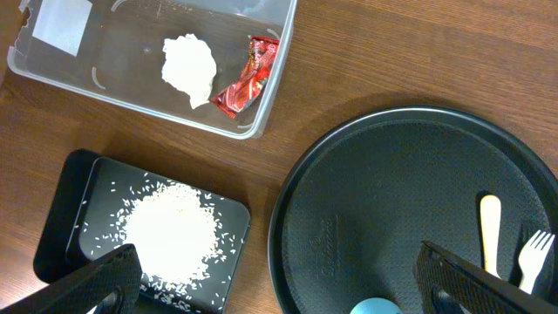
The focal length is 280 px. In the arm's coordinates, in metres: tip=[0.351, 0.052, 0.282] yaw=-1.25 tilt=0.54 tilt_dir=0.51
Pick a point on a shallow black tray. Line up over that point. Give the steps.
Shallow black tray: at (386, 184)
Spot straight below the gripper: (304, 199)
Offset right in the image ≈ 0.108 m
Offset up in the image ≈ 0.021 m
Image right, in the arm's axes = (cos(yaw), sin(yaw)) = (cos(-1.25), sin(-1.25)) = (0.315, -0.949)
Image up, in the arm's axes = (-sin(yaw), cos(yaw)) = (0.949, 0.315)
Move = offset right × image right + offset up × image up = 0.108 × (0.315, -0.949) + 0.021 × (0.949, 0.315) = (0.054, -0.096) m
New position = tip + move = (0.351, 0.052) + (0.054, -0.096) = (0.405, -0.044) m
Length of the move = √(0.054² + (-0.096)²) = 0.110 m
Lined up before moving (within 0.02 m)? 0.110 ≥ 0.02, so no
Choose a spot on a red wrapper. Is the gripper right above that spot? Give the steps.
Red wrapper: at (237, 96)
Spot straight below the gripper: (304, 199)
Offset right in the image ≈ -0.087 m
Offset up in the image ≈ 0.135 m
Image right, in the arm's axes = (cos(yaw), sin(yaw)) = (cos(-1.25), sin(-1.25)) = (0.315, -0.949)
Image up, in the arm's axes = (-sin(yaw), cos(yaw)) = (0.949, 0.315)
Move = offset right × image right + offset up × image up = -0.087 × (0.315, -0.949) + 0.135 × (0.949, 0.315) = (0.101, 0.125) m
New position = tip + move = (0.351, 0.052) + (0.101, 0.125) = (0.452, 0.177) m
Length of the move = √(0.101² + 0.125²) = 0.161 m
Lined up (within 0.02 m)? 0.161 ≥ 0.02, so no
